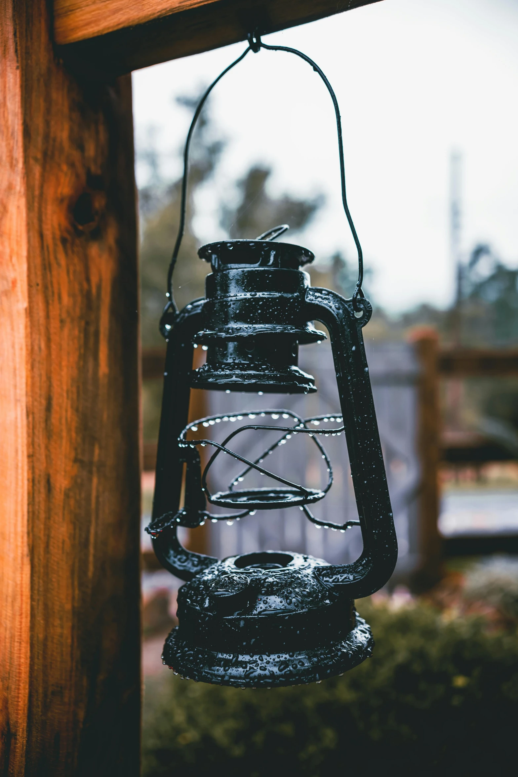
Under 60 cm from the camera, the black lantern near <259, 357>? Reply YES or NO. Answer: YES
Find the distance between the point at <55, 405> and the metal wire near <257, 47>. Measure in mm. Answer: 237 mm
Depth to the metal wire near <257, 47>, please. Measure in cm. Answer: 36 cm
